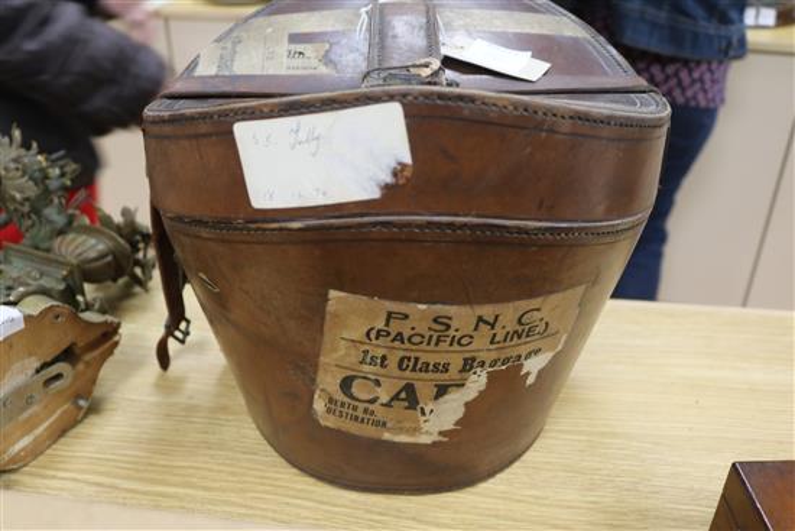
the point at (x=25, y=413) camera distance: 83 centimetres
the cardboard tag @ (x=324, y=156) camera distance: 67 centimetres
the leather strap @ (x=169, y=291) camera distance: 87 centimetres
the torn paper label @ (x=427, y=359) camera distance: 73 centimetres
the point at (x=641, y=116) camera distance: 70 centimetres
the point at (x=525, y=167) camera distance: 67 centimetres
